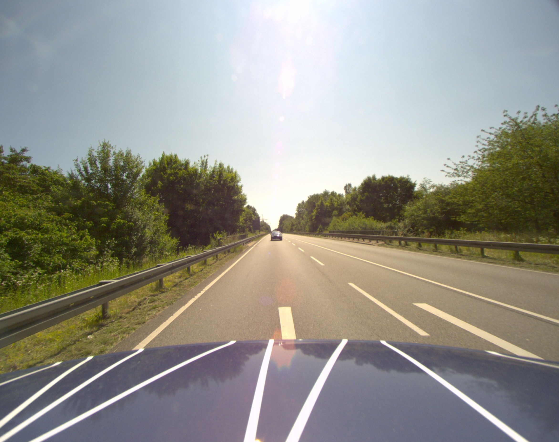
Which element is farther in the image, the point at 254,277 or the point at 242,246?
the point at 242,246

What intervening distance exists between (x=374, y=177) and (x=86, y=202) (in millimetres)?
47329

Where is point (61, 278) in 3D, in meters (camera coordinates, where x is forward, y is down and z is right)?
(5.51, 1.55, -5.83)

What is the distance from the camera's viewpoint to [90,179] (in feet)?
30.2

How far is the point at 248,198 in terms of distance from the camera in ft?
117

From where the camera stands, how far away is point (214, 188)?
107 feet

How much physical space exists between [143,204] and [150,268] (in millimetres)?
5098

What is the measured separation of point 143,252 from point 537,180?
2130cm

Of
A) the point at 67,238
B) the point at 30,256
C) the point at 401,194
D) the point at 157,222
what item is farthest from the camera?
the point at 401,194

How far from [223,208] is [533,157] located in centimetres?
2717

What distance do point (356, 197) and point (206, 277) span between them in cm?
4469

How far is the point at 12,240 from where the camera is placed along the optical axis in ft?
18.3

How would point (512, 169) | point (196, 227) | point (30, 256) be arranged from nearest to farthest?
point (30, 256)
point (512, 169)
point (196, 227)

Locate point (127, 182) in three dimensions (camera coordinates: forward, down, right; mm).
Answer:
(10112, -1799, -7242)

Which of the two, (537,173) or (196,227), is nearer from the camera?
(537,173)

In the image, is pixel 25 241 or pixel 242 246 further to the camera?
pixel 242 246

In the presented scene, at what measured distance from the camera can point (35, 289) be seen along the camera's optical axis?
189 inches

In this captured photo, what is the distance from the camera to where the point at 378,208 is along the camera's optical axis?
139 feet

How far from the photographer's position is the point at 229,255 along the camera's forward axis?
14114mm

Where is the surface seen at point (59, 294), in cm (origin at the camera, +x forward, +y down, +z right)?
(544, 195, -584)

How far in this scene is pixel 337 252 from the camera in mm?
13950

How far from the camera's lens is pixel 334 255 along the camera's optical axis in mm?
12927

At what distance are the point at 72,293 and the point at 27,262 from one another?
1.66 metres
